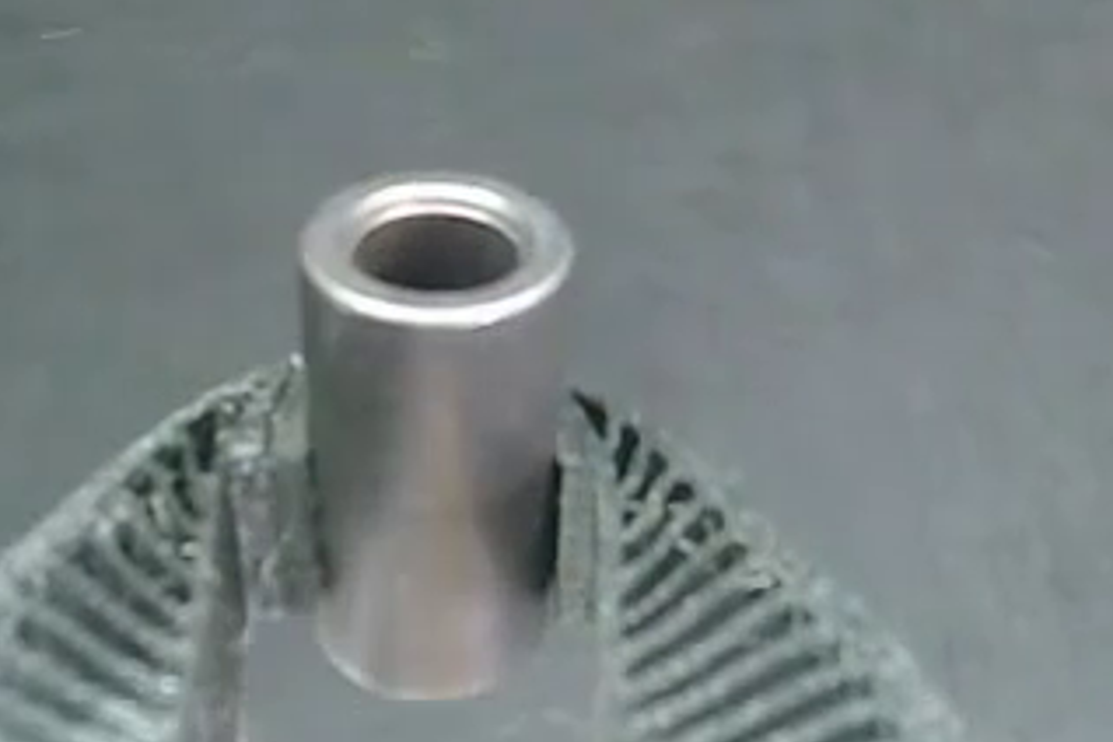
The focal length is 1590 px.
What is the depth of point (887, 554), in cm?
24.8
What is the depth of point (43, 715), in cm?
9.0
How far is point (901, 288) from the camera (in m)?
0.248
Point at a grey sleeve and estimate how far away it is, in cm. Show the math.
Position in the image: (432, 411)
Endpoints: (309, 435), (554, 435)
Size in the image = 554 − 309 = 245 px
True size ≈ 1.8 cm
Distance from the camera = focal length × true size ÷ size in the image = 1590 × 1.8 ÷ 245 = 11.7 cm
